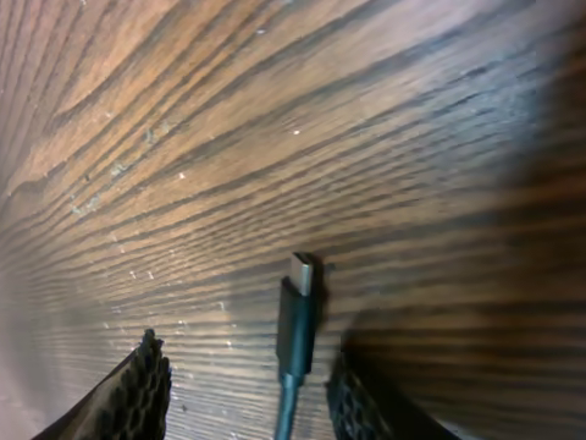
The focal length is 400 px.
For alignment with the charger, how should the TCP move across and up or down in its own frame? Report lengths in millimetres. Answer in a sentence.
In the plane at right angles to the fingers, the tool must move to align with the charger by 9 mm right and 10 mm up.
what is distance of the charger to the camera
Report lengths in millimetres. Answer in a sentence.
In camera coordinates, the charger has a depth of 94 mm.
